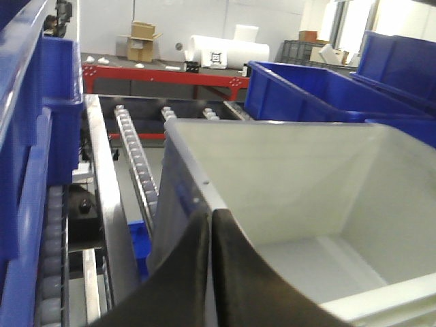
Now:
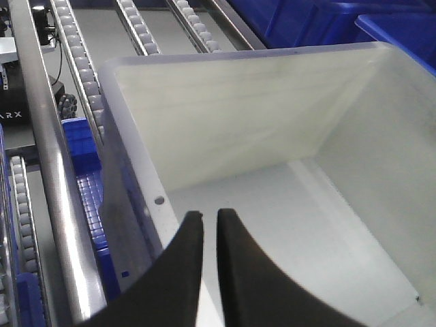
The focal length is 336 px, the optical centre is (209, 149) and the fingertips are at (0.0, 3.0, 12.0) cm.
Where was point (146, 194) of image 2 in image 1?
[197, 180]
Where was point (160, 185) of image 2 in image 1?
[206, 176]
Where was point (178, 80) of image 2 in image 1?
[216, 137]
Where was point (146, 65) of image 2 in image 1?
[194, 123]
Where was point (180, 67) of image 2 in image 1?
[218, 127]
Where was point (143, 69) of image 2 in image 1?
[193, 125]
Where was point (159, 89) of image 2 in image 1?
[203, 143]
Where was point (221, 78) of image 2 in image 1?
[249, 139]
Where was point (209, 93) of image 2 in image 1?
[240, 151]
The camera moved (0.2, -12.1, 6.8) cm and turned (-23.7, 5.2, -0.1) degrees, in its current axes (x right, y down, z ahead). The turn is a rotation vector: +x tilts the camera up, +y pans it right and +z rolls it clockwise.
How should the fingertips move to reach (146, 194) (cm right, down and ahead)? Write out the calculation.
Same point in image 1: (197, 180)
Lens distortion: small
With the camera's turn undone = (197, 180) rotated by (23.7, -5.2, 0.1) degrees = (165, 37)
Parallax in y = 37 - 194 = -157 px
Pixels from centre = 37 - 149 = -112 px
Depth = (focal length * move down - pixels from centre * move ahead) / parallax = (336 * (-12.1) - (-112) * 6.8) / (-157) = (-4065.6 - (-761.6)) / (-157) = -3304 / (-157) = 21.0 cm
Right of the camera = (x - centre x) * depth / focal length = (146 - 209) * 21.0 / 336 = -3.9 cm
Down from the camera = (y - centre y) * depth / focal length = (194 - 149) * 21.0 / 336 = 2.8 cm
From the fingertips = (right, down, depth) - fingertips = (-3.9, 2.8, 21.0) - (0.0, 3.0, 12.0) = (-3.9, -0.2, 9.0) cm
Between the fingers? no
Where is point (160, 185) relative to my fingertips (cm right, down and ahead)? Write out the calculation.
Same point in image 1: (206, 176)
Lens distortion: small
With the camera's turn undone = (206, 176) rotated by (23.7, -5.2, 0.1) degrees = (174, 32)
Parallax in y = 32 - 185 = -153 px
Pixels from centre = 32 - 149 = -117 px
Depth = (focal length * move down - pixels from centre * move ahead) / parallax = (336 * (-12.1) - (-117) * 6.8) / (-153) = (-4065.6 - (-795.6)) / (-153) = -3270 / (-153) = 21.4 cm
Right of the camera = (x - centre x) * depth / focal length = (160 - 209) * 21.4 / 336 = -3.1 cm
Down from the camera = (y - centre y) * depth / focal length = (185 - 149) * 21.4 / 336 = 2.3 cm
From the fingertips = (right, down, depth) - fingertips = (-3.1, 2.3, 21.4) - (0.0, 3.0, 12.0) = (-3.1, -0.7, 9.4) cm
Between the fingers? no
